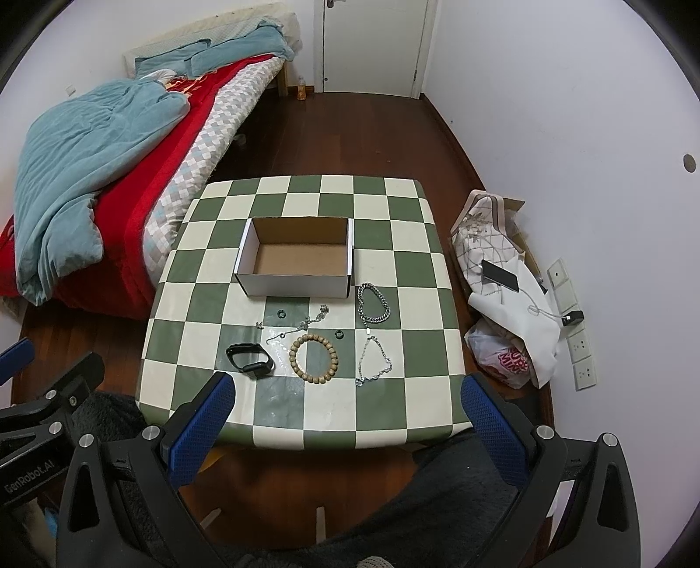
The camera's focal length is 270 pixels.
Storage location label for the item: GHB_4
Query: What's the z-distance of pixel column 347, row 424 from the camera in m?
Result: 0.365m
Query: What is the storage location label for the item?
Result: The storage location label is GHB_4.
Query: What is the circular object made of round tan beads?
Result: It is a beaded bracelet.
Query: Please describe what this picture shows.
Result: The picture shows a room with a bed and a table covered in a checkered pattern, on which an open box and several pieces of jewelry are arranged, with gripper jaws visible in the foreground.
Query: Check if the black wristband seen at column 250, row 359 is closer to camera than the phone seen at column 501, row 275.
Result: yes
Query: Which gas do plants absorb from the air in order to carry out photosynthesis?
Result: Plants absorb carbon dioxide from the air to carry out photosynthesis.
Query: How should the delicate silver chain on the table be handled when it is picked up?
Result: It should be grasped gently and lifted slowly so that it does not tangle or break.
